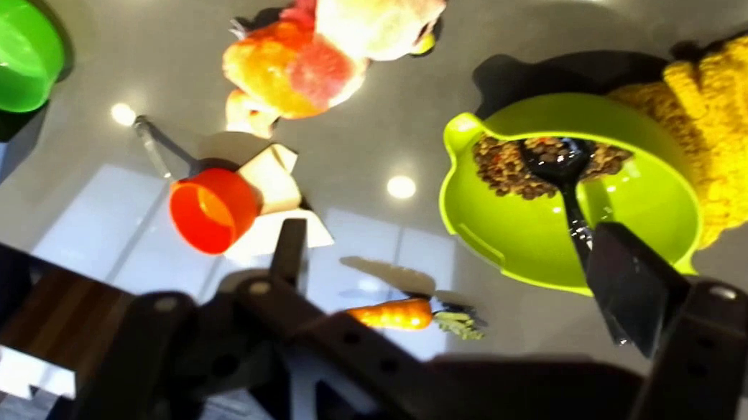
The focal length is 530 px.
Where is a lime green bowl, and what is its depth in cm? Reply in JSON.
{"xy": [512, 227], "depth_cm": 49.1}
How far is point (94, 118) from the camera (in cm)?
56.3
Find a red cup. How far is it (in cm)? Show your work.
Location: (212, 198)
Opposite edges: (176, 228), (254, 191)
Size in the image = sqrt((254 - 176)**2 + (228 - 191)**2) = 86 px
Physical size ~ 9.4 cm
Distance from the camera = focal length * physical size / size in the image = 530 * 9.4 / 86 = 57.9 cm
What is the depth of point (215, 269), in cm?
72.6
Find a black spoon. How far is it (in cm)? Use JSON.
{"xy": [557, 169], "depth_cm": 44.5}
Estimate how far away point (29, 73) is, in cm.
52.1
